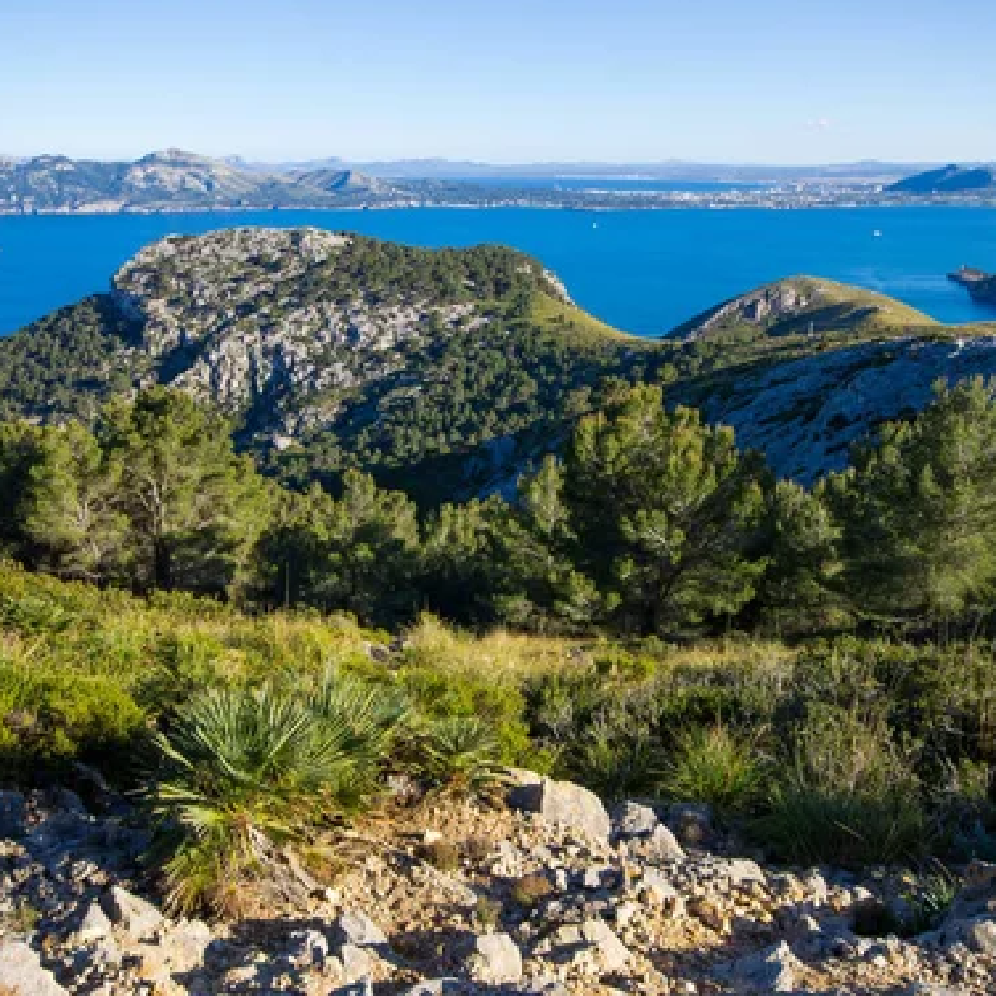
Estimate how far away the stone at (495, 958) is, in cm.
432.0
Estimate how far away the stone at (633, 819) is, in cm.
610.5
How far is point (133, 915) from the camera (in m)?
4.551
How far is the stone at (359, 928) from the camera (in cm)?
456.6
